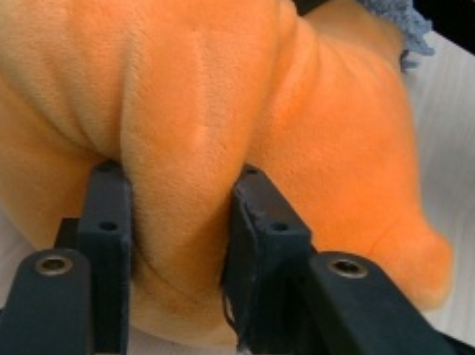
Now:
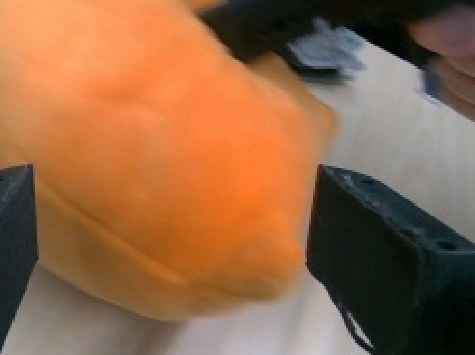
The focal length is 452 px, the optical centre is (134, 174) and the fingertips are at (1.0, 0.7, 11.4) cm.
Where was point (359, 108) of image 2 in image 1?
[423, 99]
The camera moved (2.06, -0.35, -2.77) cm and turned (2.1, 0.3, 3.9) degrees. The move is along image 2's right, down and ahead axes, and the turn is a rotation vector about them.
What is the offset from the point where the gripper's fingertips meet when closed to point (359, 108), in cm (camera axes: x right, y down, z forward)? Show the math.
Match in image 1: (423, 99)
Lens distortion: small
Without the rotation = (423, 99) rotated by (-2.1, -0.3, -3.9) degrees = (413, 97)
Shift in x = 413 - 359 = 54 px
Pixels from centre = 413 - 134 = 279 px
Depth = (focal length * move right - pixels from centre * move ahead) / shift = (452 * 2.06 - 279 * (-2.77)) / 54 = (931.12 - (-772.83)) / 54 = 1703.95 / 54 = 31.6 cm
Right of the camera = (x - centre x) * depth / focal length = (359 - 134) * 31.6 / 452 = 15.7 cm
Down from the camera = (y - centre y) * depth / focal length = (108 - 174) * 31.6 / 452 = -4.6 cm
Offset = (right, down, depth) - fingertips = (15.7, -4.6, 31.6) - (1.0, 0.7, 11.4) = (14.7, -5.3, 20.2) cm
Between the fingers? no
